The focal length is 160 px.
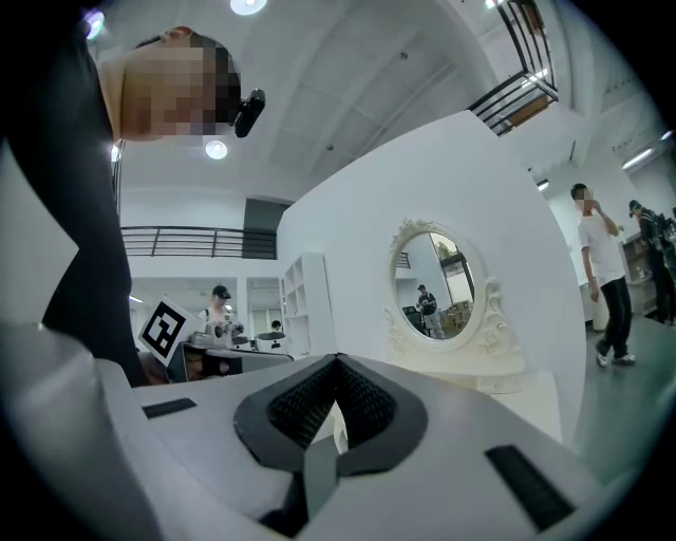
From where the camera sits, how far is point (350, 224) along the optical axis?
4.438ft

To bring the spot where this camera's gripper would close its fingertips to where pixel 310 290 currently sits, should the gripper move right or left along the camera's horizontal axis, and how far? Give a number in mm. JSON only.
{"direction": "left", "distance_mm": 287}

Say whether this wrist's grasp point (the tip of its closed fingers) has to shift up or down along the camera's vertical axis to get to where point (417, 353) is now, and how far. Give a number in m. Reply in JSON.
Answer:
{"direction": "down", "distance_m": 0.390}

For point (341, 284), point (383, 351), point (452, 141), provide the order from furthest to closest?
point (341, 284)
point (383, 351)
point (452, 141)

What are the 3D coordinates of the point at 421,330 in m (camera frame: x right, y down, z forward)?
(0.465, 0.319, 0.806)

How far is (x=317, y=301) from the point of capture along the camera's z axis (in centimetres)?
161.2

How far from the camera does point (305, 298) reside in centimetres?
157.0

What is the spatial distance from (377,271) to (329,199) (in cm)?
108.7

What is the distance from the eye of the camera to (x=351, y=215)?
135.2 cm

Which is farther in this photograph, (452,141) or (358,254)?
(358,254)

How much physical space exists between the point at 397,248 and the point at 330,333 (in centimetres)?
111.9

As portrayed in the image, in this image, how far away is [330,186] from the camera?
1693mm

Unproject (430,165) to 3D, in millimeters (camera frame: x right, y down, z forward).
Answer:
(528, -622, 742)

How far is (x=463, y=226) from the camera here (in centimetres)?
62.1

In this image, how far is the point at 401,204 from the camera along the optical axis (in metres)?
0.915

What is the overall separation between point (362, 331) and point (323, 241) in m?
1.022

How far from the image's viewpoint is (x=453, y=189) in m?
0.650

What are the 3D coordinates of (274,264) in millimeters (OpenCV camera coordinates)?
(-1464, -192, 3457)

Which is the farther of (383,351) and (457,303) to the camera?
(383,351)

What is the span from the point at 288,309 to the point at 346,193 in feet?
5.054

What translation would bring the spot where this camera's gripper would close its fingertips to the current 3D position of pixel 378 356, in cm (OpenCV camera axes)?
(29.0, 54.0, 93.4)

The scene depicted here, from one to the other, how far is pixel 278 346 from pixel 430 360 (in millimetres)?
2330

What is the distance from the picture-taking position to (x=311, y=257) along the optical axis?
169.1 cm

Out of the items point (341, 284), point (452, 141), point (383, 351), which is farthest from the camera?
point (341, 284)

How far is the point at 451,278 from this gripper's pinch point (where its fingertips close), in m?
0.820

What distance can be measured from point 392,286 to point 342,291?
0.552m
